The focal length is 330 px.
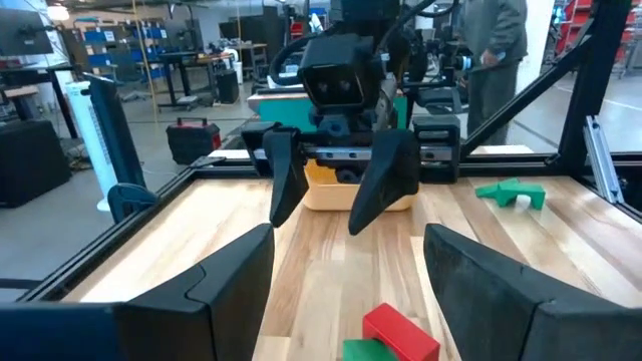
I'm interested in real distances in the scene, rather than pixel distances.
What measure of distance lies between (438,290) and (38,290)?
1.454 ft

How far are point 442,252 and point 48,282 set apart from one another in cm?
45.2

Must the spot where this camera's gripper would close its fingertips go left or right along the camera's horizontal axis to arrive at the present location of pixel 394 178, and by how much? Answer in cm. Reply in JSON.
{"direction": "right", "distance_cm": 4.3}

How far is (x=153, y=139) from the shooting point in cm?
379.9

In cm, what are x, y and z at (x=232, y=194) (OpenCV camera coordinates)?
(-16.7, 2.0, 59.7)

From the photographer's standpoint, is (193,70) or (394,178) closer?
(394,178)

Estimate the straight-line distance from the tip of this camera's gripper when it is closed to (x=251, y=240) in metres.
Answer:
0.04

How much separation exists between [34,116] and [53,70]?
516 mm

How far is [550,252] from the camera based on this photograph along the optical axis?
0.40 m

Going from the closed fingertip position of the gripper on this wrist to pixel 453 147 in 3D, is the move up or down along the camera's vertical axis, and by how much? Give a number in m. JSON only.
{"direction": "up", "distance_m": 0.044}

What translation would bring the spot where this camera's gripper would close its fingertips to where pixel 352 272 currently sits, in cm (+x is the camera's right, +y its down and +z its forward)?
(2.5, 8.6, 27.5)

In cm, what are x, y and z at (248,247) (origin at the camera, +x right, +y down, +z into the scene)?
(-1.9, 1.7, 8.5)

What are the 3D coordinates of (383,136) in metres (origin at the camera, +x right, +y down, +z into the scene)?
(0.043, -0.033, 0.231)

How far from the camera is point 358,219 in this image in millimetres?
207

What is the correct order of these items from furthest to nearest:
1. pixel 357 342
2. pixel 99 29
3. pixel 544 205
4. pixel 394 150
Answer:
pixel 99 29 → pixel 544 205 → pixel 357 342 → pixel 394 150

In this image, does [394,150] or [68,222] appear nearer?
[394,150]

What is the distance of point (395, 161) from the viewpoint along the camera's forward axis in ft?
0.75

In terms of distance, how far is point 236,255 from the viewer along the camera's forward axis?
7.9 centimetres

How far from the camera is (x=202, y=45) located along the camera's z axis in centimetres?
442.2

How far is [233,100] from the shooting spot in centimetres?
466.6

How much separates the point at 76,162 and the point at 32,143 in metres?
0.56

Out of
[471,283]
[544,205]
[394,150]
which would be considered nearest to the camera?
[471,283]

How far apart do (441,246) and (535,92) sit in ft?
1.89

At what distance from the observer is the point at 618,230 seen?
1.413 feet

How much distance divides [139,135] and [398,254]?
4.33 meters

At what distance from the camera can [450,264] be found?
0.289 feet

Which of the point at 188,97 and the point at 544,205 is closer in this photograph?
the point at 544,205
